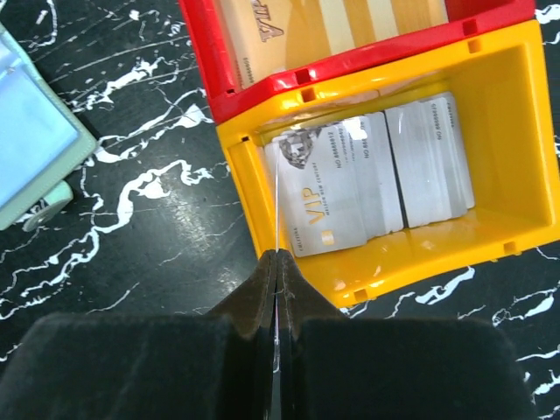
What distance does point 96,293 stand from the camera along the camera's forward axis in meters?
0.271

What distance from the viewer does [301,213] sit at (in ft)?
0.809

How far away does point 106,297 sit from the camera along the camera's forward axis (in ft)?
0.892

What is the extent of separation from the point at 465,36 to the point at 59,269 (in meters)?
0.316

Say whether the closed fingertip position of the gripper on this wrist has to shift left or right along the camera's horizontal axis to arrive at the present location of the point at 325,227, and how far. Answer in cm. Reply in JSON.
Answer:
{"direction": "right", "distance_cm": 3.4}

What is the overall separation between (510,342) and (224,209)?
262 millimetres

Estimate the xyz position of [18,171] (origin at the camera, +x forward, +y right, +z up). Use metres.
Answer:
(0.243, -0.187, 0.030)

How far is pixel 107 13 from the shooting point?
24.0 centimetres

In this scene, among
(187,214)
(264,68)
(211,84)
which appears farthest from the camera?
(187,214)

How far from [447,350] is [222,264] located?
9.74 inches

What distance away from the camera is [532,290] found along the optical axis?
0.913ft

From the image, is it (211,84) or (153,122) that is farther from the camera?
(153,122)

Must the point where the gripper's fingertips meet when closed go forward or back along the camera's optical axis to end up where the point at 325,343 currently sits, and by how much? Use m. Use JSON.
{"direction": "back", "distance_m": 0.117}

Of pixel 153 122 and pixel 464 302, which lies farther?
pixel 464 302

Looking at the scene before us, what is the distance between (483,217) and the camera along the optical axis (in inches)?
9.07

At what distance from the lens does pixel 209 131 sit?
0.254 metres

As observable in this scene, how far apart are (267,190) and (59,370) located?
0.186m

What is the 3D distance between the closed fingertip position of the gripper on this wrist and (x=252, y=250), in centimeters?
12.1

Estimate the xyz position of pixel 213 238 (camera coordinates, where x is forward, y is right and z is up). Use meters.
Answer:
(0.266, -0.052, -0.019)

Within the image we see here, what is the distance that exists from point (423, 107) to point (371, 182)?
0.202 feet

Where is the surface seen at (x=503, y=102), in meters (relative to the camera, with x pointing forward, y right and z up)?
(0.204, 0.134, 0.067)

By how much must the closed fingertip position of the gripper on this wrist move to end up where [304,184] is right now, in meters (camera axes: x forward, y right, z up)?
(0.094, 0.018, 0.040)

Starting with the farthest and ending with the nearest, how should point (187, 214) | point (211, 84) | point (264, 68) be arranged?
point (187, 214) > point (264, 68) > point (211, 84)

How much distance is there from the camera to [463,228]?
0.223 meters

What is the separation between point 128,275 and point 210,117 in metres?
0.139

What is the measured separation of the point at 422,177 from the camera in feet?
0.794
